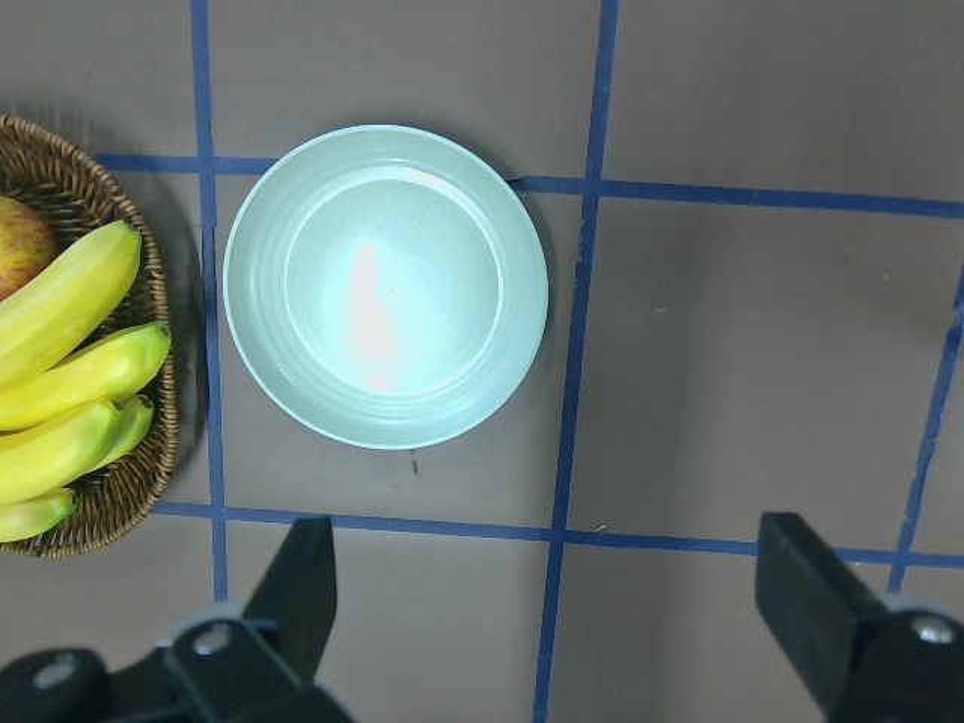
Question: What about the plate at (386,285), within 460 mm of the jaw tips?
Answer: yes

